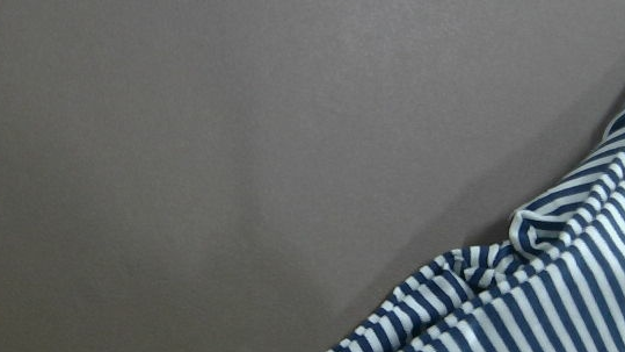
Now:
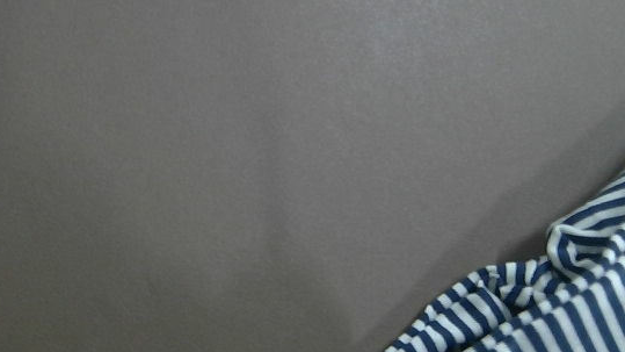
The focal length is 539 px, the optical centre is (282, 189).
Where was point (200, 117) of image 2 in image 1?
[177, 108]
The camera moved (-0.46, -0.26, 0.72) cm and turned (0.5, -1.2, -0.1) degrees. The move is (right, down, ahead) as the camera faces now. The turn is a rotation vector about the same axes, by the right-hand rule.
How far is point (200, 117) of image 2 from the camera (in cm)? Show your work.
Same point in image 1: (177, 108)
Lens distortion: small
With the camera's turn undone = (177, 108) rotated by (-0.5, 1.2, 0.1) degrees = (189, 113)
Shift in x = 189 - 200 = -11 px
Pixels from centre = 189 - 282 = -93 px
Depth = (focal length * move right - pixels from centre * move ahead) / shift = (539 * (-0.46) - (-93) * 0.72) / (-11) = (-247.94 - (-66.96)) / (-11) = -180.98 / (-11) = 16.5 cm
